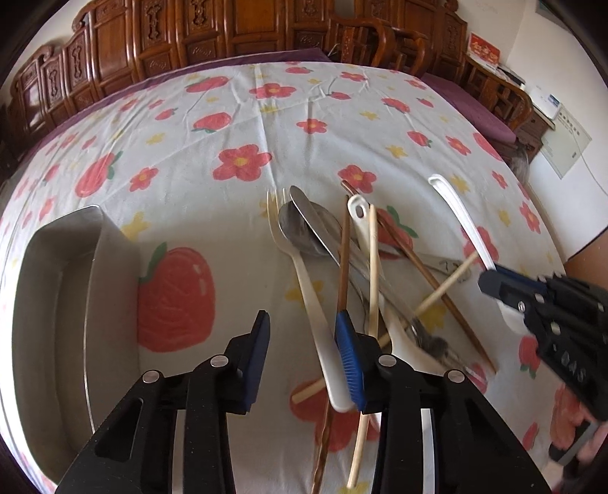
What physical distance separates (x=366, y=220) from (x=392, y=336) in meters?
0.08

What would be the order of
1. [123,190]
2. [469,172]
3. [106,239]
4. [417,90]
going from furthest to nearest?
1. [417,90]
2. [469,172]
3. [123,190]
4. [106,239]

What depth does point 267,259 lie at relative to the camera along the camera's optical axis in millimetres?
160

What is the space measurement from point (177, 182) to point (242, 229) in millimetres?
90

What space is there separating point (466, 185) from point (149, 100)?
52.2 cm

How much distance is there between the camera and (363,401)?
0.06 m

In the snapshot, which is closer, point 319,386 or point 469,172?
point 319,386

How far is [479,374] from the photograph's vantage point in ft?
0.41

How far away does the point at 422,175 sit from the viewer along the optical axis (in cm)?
21.4

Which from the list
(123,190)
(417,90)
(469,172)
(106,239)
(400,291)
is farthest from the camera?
(417,90)

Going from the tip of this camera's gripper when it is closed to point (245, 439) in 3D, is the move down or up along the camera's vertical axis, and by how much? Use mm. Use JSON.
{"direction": "down", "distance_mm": 73}

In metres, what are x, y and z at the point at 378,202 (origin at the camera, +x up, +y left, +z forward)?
(0.048, -0.064, 0.190)

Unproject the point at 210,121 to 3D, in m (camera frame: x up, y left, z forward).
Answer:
(0.170, 0.116, 0.238)

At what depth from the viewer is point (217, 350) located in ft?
0.43

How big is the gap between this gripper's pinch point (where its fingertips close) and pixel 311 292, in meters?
0.02

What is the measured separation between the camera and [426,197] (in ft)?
0.66

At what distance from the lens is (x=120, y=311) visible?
4.39 inches

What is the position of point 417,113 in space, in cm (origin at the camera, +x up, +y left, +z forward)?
(23.3, -18.4, 29.0)

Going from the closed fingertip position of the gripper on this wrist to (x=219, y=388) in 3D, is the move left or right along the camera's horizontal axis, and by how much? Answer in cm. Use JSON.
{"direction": "left", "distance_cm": 3.0}

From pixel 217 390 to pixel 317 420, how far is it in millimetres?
79

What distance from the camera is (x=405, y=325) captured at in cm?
13.3

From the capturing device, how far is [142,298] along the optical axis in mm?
139

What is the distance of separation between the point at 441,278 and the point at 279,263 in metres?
0.13

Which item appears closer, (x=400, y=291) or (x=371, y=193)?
(x=400, y=291)

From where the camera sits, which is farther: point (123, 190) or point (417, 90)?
point (417, 90)

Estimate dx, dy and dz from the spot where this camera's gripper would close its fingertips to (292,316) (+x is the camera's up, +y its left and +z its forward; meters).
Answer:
(-0.002, 0.007, 0.013)

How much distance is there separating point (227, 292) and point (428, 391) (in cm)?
12.8
